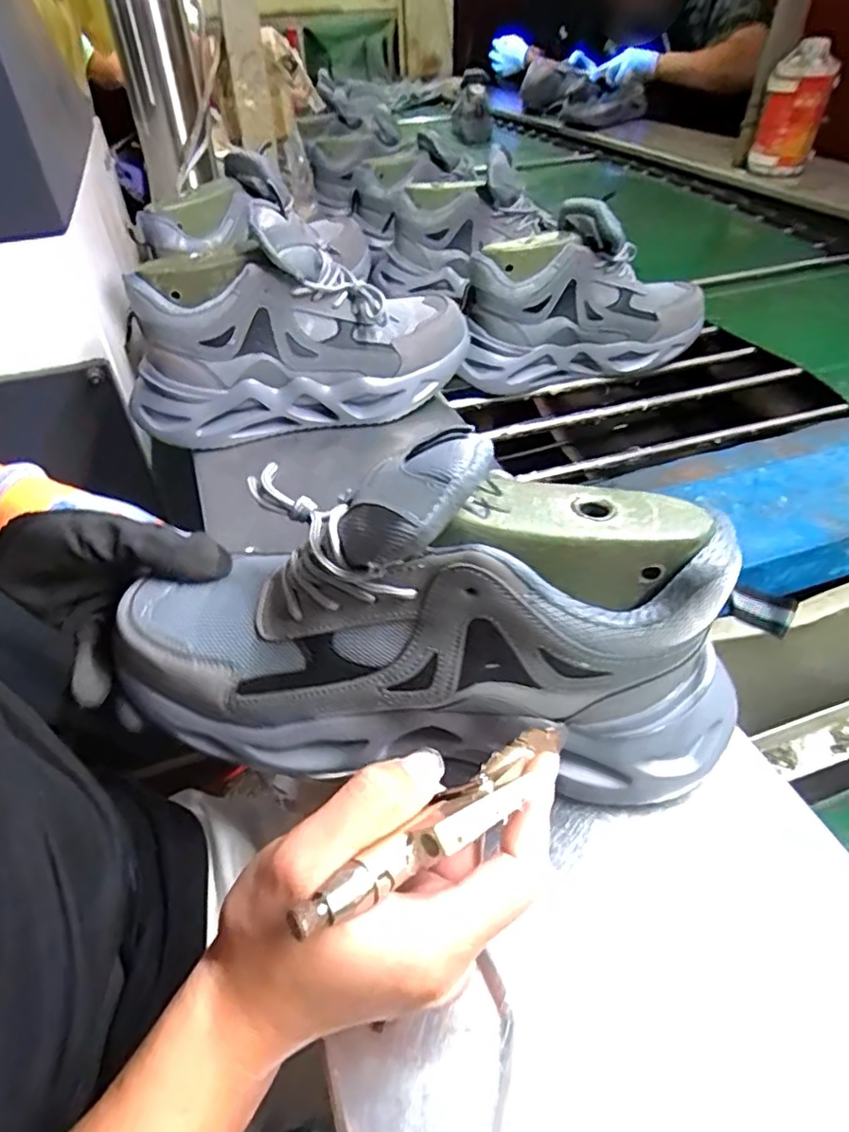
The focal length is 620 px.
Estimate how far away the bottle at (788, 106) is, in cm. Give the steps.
Edge pixels: (819, 36), (767, 176)
True span ≈ 23.3 cm
Apparent span = sqrt((819 - 767)^2 + (176 - 36)^2) = 149 px
Depth = focal length * true span / apparent span = 620 * 23.3 / 149 = 97.0 cm
